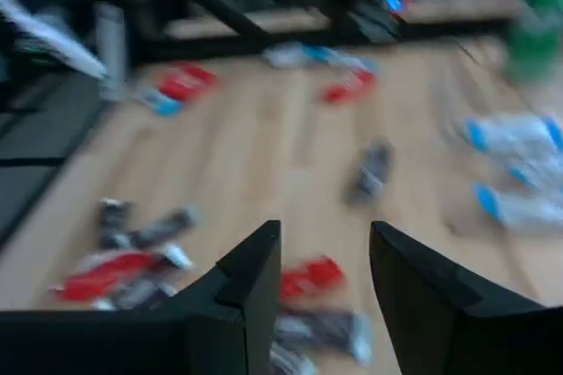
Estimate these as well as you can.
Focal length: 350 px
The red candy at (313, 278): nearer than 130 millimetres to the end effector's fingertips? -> no
